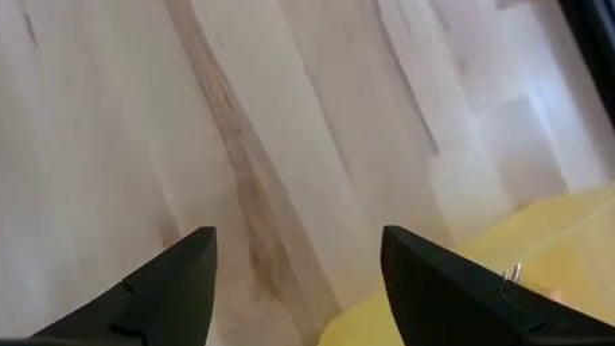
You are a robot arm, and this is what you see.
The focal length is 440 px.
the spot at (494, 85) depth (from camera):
0.270 m
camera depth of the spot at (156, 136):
0.201 m
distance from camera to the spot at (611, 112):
0.294 m
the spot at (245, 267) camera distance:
0.205 m
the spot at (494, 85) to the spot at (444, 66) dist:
0.034 m
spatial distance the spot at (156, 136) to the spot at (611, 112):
0.280 m
